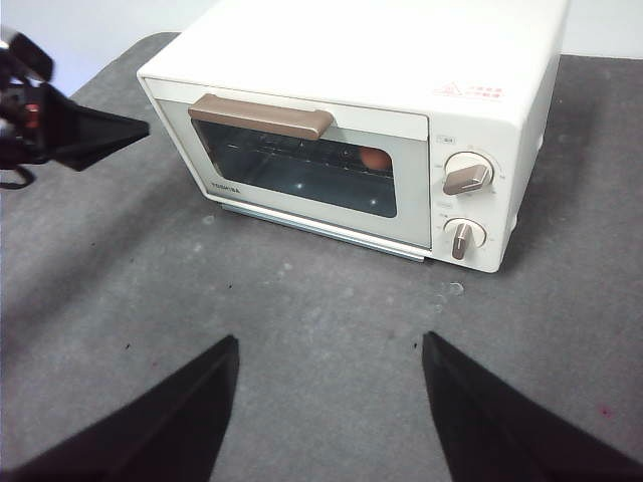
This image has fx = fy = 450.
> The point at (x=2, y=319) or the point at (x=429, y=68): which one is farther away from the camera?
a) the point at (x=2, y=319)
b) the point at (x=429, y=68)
a) the point at (x=2, y=319)
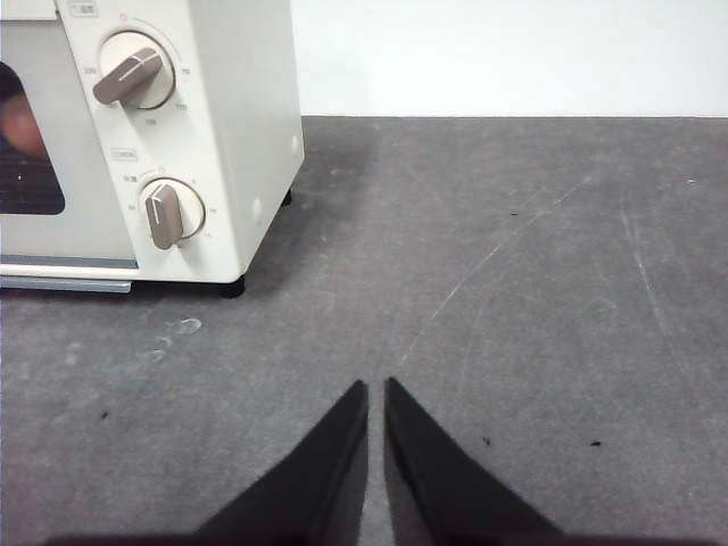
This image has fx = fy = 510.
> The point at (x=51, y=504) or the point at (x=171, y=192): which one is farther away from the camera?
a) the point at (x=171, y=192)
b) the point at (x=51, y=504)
a) the point at (x=171, y=192)
